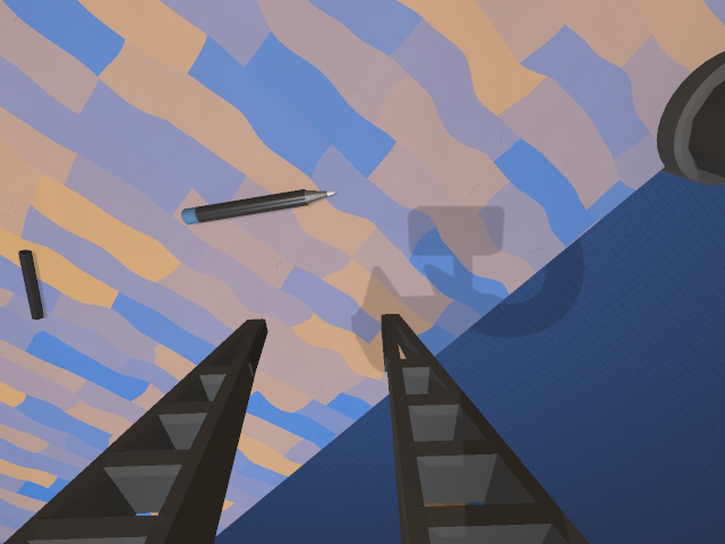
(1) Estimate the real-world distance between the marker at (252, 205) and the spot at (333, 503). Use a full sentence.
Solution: The distance separating the marker at (252, 205) and the spot at (333, 503) is roughly 2168 millimeters.
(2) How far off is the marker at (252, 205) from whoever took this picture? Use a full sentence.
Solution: The picture puts the marker at (252, 205) at a depth of 284 millimeters.
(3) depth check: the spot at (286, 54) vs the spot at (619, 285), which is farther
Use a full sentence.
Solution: For the spot at (286, 54) versus the spot at (619, 285), the deeper object is the spot at (619, 285).
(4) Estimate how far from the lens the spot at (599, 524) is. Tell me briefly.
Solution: The depth at the spot at (599, 524) is 2111 millimeters.
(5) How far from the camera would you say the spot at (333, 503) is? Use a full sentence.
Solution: The distance between the lens and the spot at (333, 503) is 2008 millimeters.
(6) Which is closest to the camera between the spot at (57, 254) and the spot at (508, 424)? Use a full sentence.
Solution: Of the spot at (57, 254) and the spot at (508, 424), the camera is closer to the spot at (57, 254).
